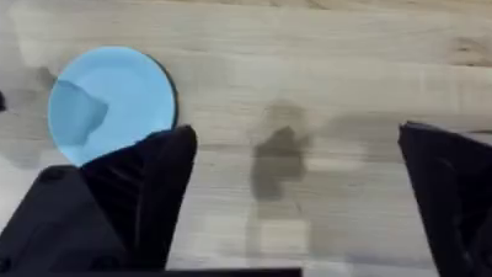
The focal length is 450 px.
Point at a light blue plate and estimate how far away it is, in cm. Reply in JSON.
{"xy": [112, 100], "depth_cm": 40.9}
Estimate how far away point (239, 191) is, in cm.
40.0
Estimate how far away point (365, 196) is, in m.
0.396
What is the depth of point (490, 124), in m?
0.398
